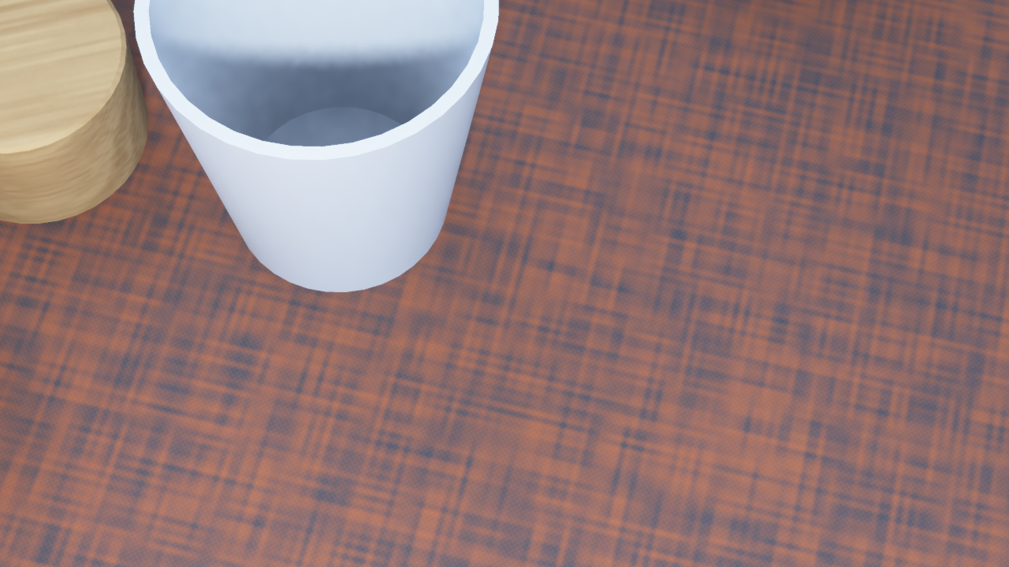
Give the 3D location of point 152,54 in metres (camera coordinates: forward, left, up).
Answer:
(0.375, 0.070, 0.046)

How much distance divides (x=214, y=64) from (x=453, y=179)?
0.196 ft

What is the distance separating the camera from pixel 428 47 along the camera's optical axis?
42.7 centimetres

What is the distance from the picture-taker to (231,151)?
0.370 metres

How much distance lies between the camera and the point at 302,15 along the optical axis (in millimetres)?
432

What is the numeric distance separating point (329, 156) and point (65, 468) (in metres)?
0.109

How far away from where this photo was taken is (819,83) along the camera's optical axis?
0.471 metres

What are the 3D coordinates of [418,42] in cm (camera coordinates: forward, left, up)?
(43.0, 2.0, 5.5)

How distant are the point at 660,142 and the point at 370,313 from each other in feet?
0.277

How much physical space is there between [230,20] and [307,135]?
46mm

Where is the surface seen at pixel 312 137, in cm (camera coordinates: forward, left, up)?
(45.7, 4.7, 3.6)

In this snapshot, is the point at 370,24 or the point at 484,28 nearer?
the point at 484,28

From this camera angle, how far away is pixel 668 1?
481mm

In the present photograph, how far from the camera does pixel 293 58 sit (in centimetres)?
44.2

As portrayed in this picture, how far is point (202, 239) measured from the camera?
0.448 m

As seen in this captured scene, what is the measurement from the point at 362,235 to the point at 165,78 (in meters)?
0.060

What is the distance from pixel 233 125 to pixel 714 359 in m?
0.125

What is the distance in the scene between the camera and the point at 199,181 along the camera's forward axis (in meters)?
0.455

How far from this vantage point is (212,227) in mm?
450

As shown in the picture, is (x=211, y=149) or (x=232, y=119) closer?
(x=211, y=149)
